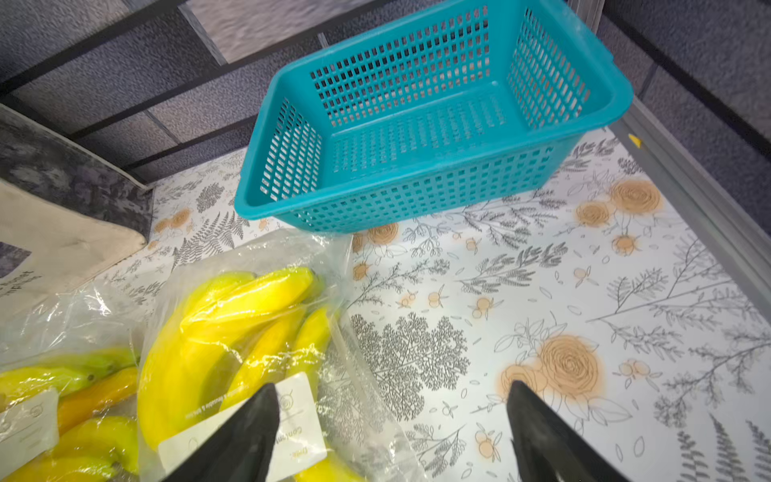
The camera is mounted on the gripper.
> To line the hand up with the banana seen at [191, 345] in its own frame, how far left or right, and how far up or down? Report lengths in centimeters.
left 16.2 centimeters, down 8.0 centimeters
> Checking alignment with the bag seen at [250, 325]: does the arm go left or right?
left
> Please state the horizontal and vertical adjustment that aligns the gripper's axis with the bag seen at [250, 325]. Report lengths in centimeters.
left 12.1 centimeters, down 7.6 centimeters
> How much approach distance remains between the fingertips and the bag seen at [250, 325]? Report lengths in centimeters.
approx. 11.5 centimeters
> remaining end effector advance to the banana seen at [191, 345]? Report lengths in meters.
approx. 0.098 meters
